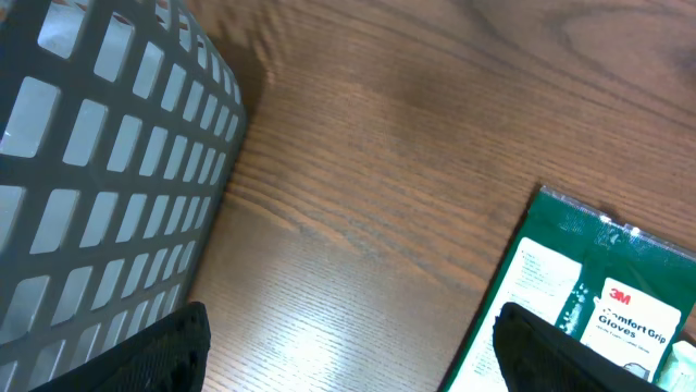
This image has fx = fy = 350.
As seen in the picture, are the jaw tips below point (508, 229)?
Yes.
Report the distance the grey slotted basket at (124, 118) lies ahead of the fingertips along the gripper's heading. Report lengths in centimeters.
Roughly 8.4cm.
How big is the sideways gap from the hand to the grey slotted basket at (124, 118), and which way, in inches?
Left by 3.9in.
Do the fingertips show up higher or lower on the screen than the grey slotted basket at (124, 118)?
Lower.
